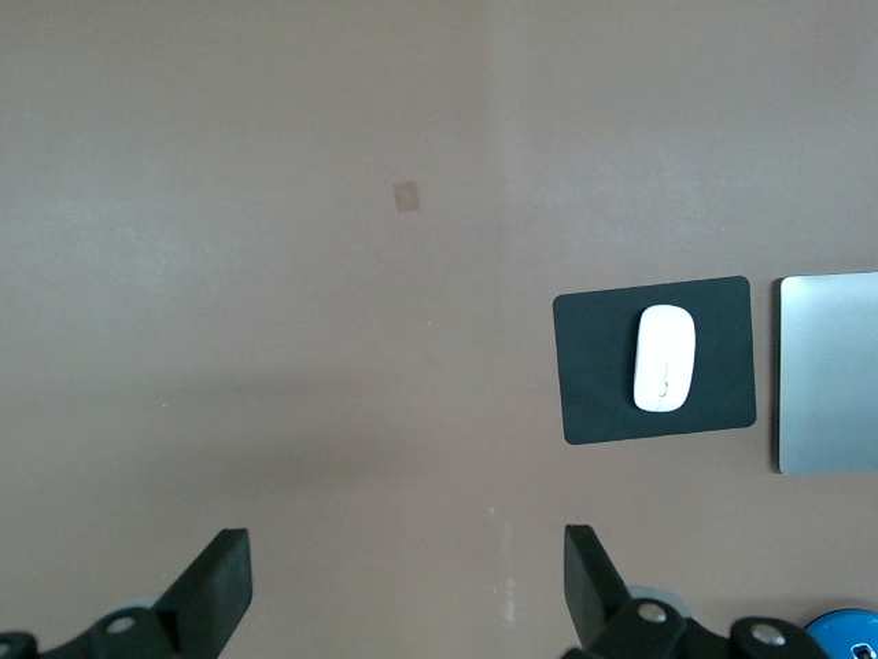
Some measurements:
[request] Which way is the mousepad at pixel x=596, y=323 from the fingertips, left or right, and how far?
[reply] Right: 17.1 centimetres.
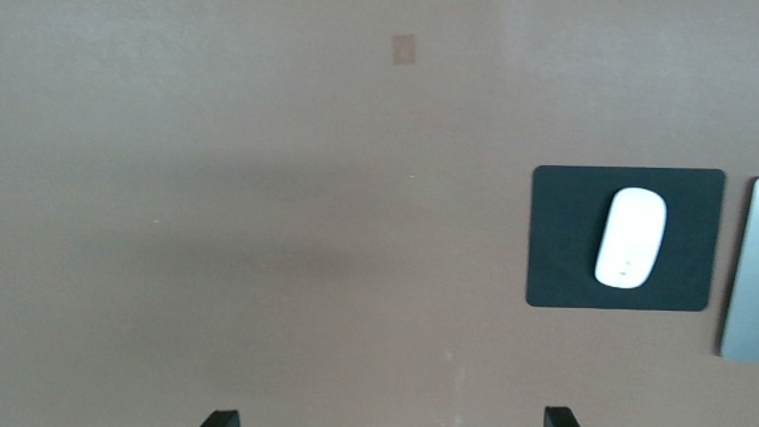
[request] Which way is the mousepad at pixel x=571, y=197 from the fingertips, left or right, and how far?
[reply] Right: 16.8 centimetres.
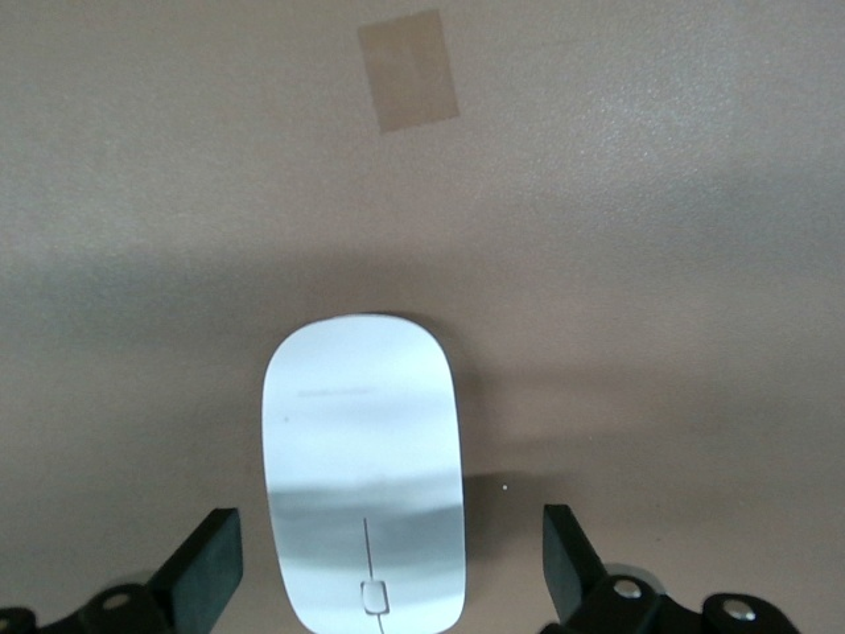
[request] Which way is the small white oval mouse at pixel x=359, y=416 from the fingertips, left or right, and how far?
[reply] Left: 1.0 centimetres.
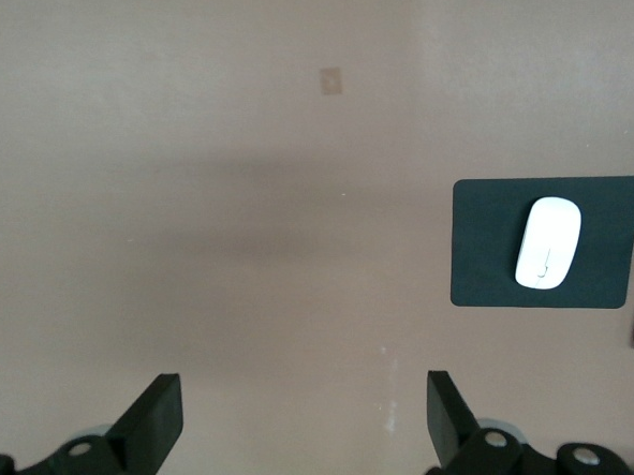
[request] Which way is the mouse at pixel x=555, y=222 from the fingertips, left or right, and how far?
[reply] Right: 26.4 centimetres.
